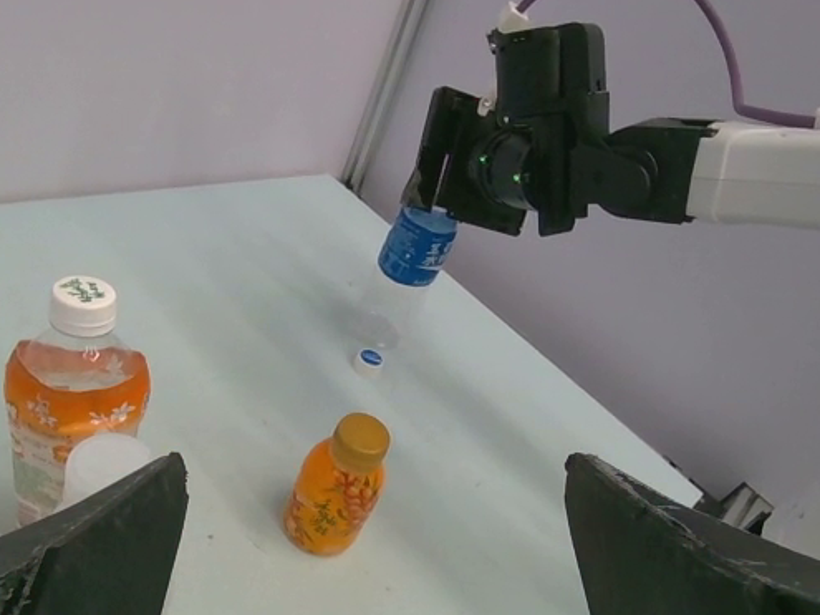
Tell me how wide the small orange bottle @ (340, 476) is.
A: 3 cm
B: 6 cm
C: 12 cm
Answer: B
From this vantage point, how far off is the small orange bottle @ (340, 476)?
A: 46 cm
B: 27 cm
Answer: A
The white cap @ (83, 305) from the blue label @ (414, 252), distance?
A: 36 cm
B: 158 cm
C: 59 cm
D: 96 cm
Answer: A
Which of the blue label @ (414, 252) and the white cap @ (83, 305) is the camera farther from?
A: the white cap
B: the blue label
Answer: B
